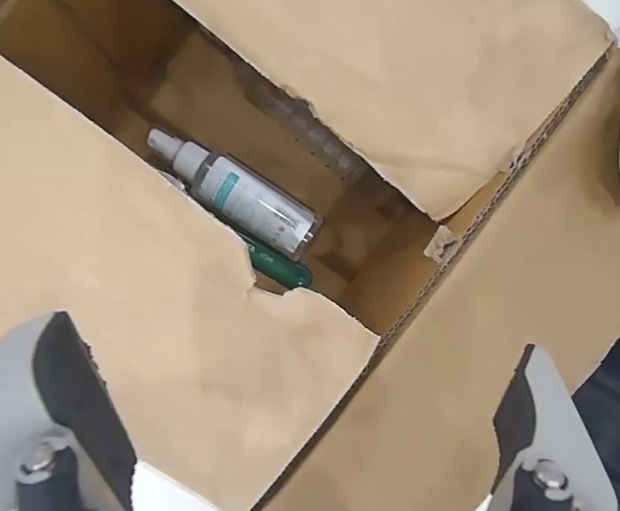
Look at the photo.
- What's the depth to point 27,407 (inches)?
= 2.9
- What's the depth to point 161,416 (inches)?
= 7.7
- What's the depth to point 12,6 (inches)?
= 8.3
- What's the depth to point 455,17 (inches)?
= 8.8
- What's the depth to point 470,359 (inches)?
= 8.8
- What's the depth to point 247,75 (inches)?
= 14.0
